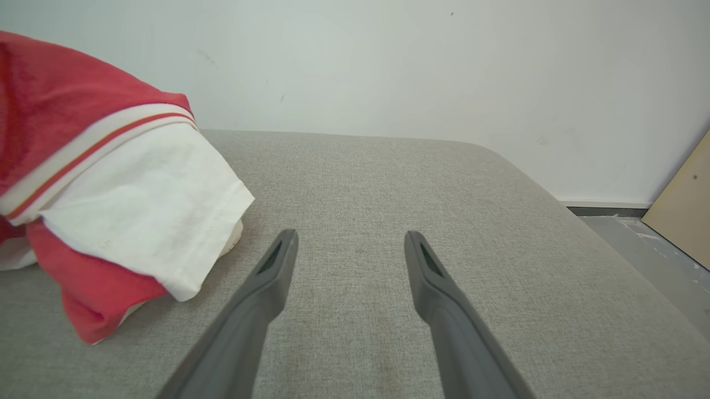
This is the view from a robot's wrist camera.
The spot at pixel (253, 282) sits 7.6 centimetres from the camera.
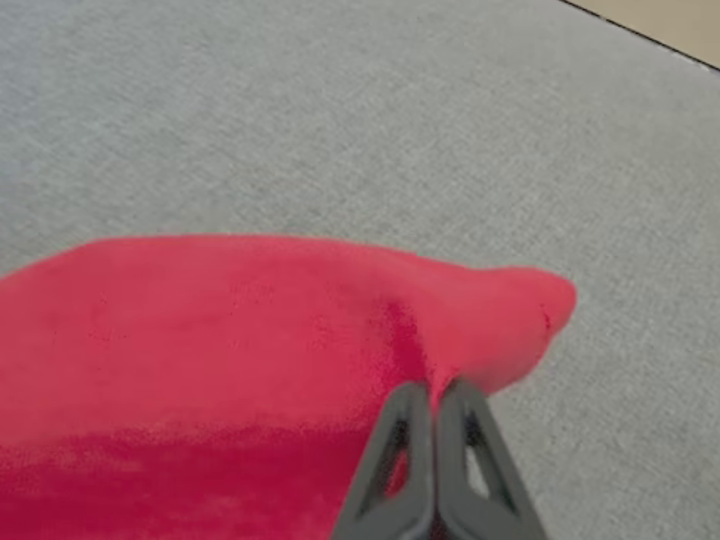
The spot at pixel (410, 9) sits 32.5 centimetres from the camera.
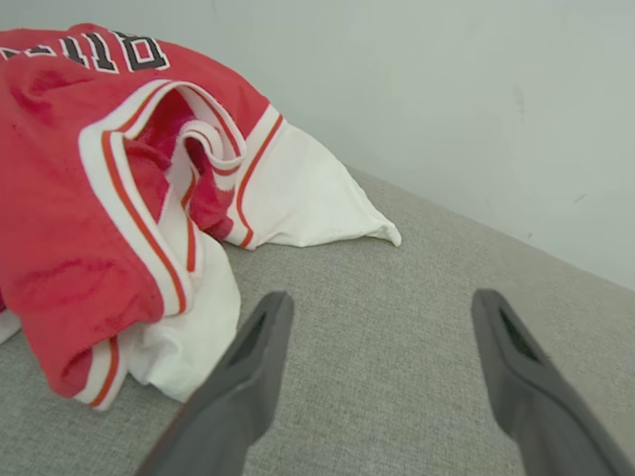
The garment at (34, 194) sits 16.6 centimetres from the camera.
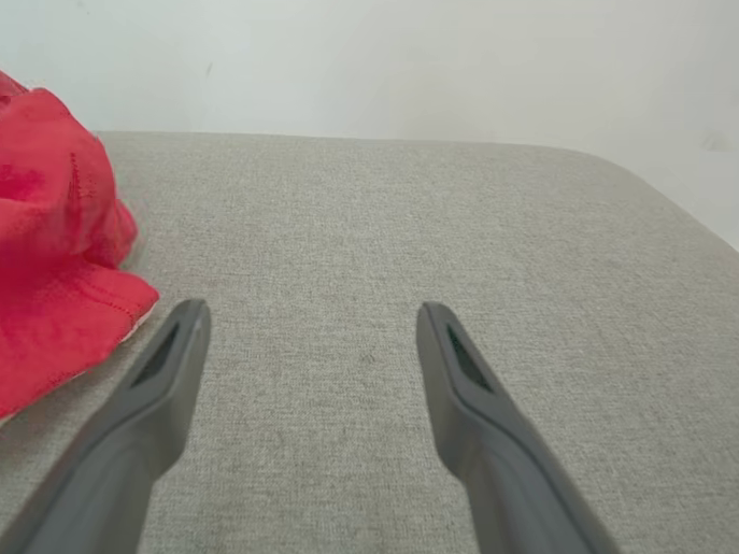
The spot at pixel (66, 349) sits 17.4 centimetres from the camera.
